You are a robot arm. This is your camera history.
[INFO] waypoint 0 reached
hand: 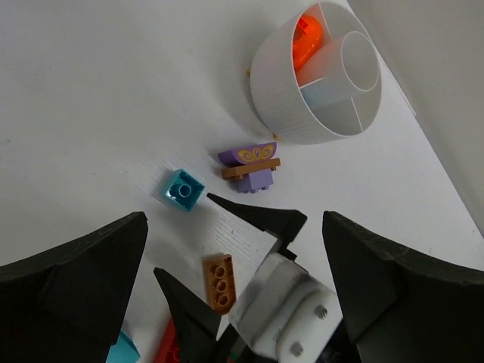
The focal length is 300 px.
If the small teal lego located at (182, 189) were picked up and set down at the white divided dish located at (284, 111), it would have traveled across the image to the right.
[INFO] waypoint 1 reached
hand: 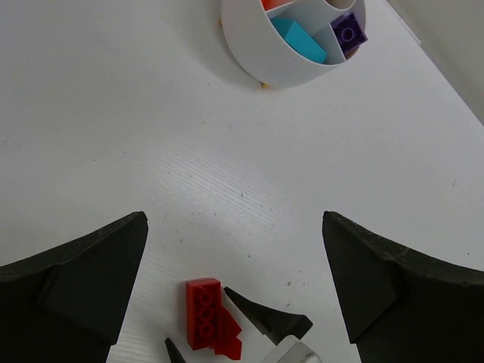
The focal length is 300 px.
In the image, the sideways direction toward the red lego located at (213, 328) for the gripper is left.
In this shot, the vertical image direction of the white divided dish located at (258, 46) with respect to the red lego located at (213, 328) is up.
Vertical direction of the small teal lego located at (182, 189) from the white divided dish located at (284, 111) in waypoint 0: down
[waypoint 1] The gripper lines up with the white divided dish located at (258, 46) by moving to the right.
